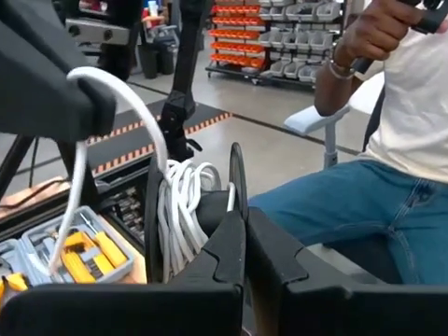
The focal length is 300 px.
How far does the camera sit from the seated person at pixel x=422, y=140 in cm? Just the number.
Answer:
65
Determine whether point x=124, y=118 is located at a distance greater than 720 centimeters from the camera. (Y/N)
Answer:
N
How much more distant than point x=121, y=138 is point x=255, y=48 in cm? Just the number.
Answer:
102
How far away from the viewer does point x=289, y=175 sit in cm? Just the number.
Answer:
202
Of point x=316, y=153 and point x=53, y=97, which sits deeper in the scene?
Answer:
point x=316, y=153
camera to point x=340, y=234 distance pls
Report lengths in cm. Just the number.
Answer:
65
